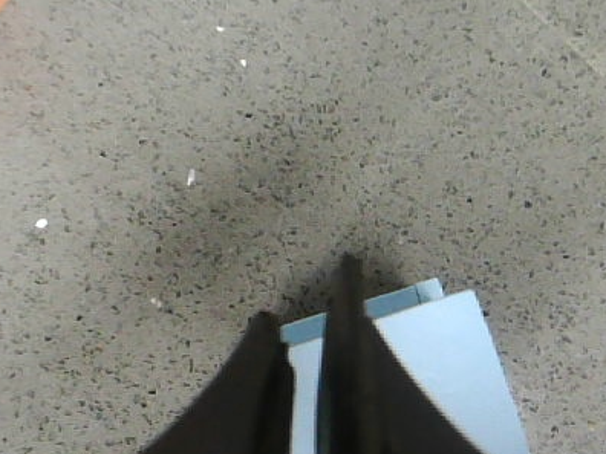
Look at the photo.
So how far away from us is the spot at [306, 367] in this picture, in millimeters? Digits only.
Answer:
185
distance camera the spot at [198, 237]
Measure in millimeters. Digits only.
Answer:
303
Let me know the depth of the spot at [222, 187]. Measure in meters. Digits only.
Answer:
0.307
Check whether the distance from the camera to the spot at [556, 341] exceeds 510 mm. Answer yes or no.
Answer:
No
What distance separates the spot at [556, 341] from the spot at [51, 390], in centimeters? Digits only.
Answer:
19.6
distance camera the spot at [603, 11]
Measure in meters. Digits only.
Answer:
0.316
